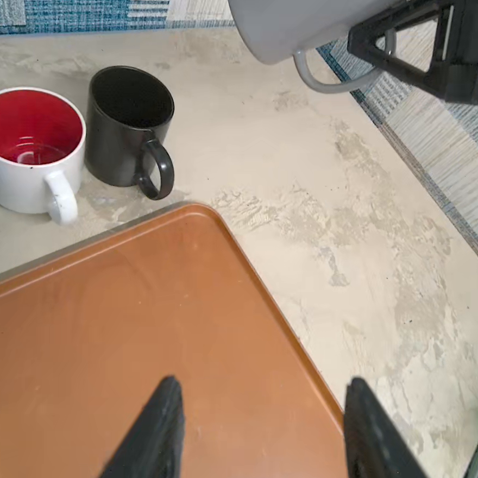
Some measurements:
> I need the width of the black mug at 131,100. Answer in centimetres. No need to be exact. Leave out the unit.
7
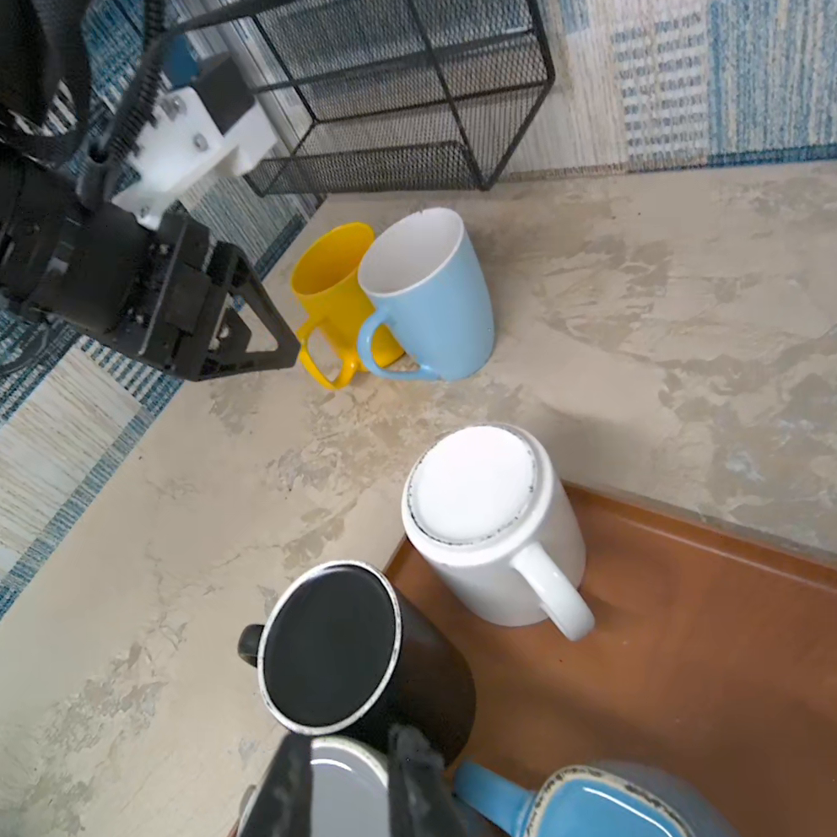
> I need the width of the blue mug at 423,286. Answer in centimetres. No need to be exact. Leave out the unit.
9
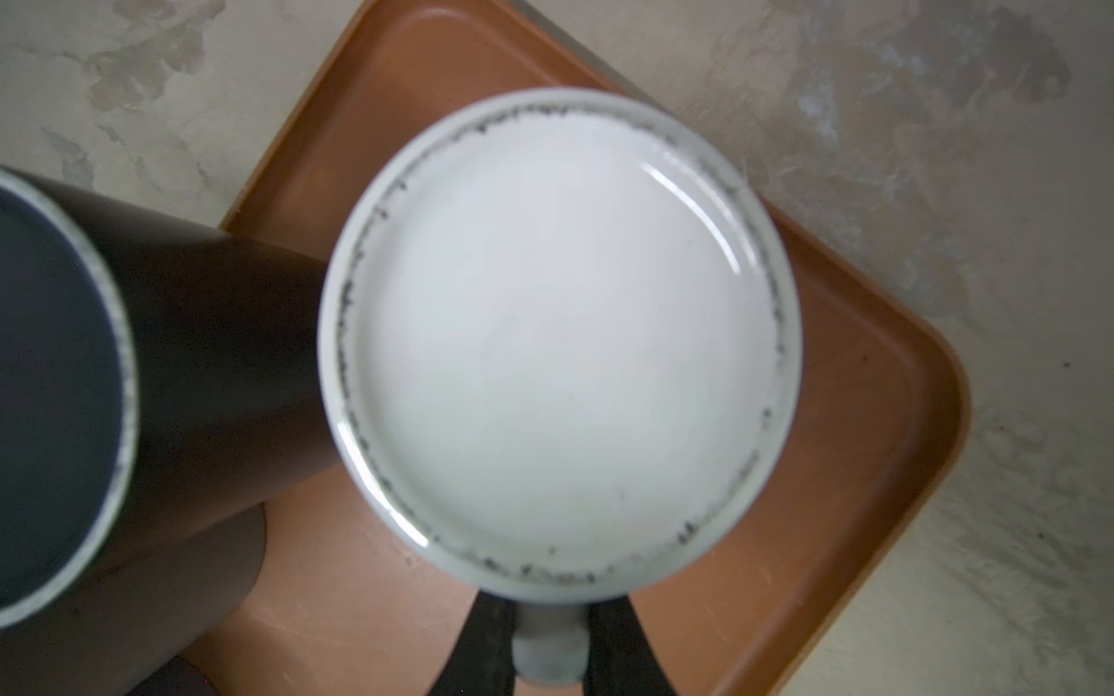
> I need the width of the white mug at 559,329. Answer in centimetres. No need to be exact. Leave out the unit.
8
